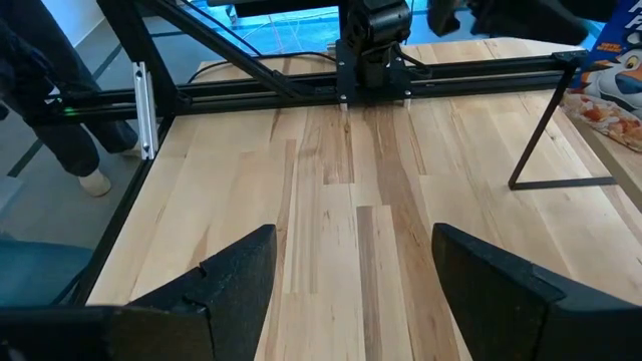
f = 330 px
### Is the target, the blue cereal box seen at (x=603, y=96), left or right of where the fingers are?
The blue cereal box seen at (x=603, y=96)? right.

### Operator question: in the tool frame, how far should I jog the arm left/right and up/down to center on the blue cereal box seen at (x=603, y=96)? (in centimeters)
Move 22.9 centimeters right and 2.6 centimeters up.

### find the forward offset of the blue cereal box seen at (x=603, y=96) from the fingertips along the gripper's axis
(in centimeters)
That'd be 19.1 centimeters.

